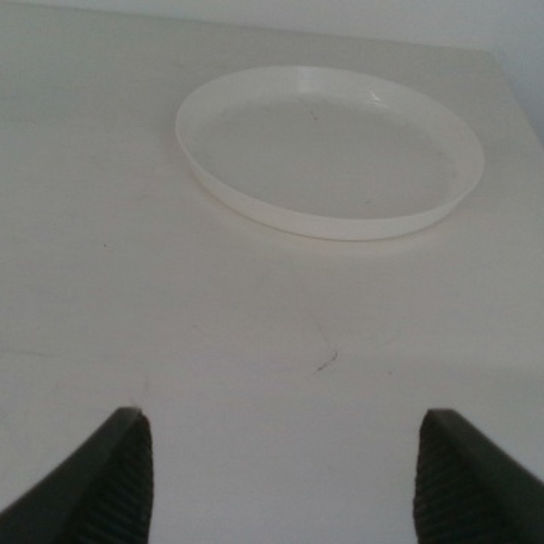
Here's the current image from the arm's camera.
<question>Horizontal alignment with the white bowl at (330, 145) requires moving which way, left or right?</question>
<answer>right</answer>
<question>Along the approach axis only, how far from the fingertips to the white bowl at (330, 145), in cm? Roughly is fine. Leave out the unit.</question>
<answer>35</answer>
